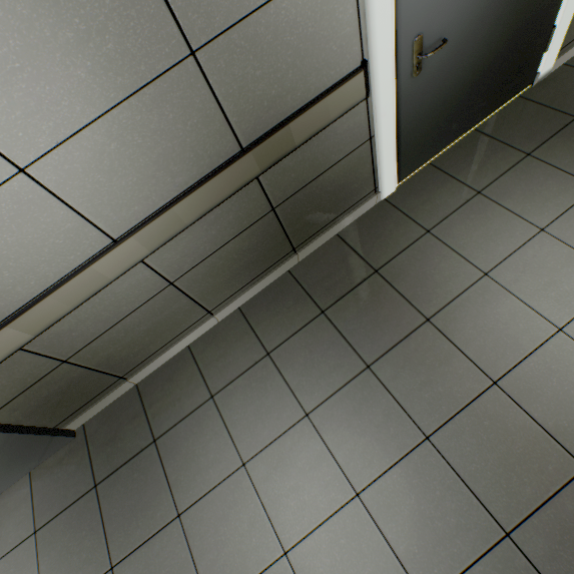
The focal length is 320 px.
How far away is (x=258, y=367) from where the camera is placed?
2322 mm

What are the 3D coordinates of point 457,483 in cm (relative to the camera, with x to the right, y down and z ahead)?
(89, 102, 171)

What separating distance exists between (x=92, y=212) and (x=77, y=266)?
0.33 meters

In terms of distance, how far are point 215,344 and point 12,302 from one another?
1.28 metres

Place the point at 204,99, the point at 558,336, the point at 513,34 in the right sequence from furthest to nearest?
the point at 513,34
the point at 558,336
the point at 204,99

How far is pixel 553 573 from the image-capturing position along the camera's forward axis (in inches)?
58.1

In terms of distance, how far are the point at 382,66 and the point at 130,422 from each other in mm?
2893

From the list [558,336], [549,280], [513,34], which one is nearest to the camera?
[558,336]

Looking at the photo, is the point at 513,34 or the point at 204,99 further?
the point at 513,34

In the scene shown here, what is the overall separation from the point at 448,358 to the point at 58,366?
2.42m

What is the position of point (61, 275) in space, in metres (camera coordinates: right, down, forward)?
(-1.14, -0.06, 1.62)

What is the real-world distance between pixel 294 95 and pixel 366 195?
1.12 metres

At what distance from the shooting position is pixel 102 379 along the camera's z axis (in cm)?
234

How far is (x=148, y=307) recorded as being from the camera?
2093mm

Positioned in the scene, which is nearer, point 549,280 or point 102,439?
point 549,280

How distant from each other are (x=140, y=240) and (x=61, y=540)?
213cm

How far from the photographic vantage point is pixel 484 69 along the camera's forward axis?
224 centimetres

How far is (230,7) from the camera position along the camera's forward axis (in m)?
1.22

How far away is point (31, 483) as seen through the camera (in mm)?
2450

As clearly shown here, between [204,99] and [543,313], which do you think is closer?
[204,99]

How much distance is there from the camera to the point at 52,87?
1111 mm

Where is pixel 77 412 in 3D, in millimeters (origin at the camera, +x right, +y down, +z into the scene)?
(-1572, 935, 2445)

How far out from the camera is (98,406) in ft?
8.20
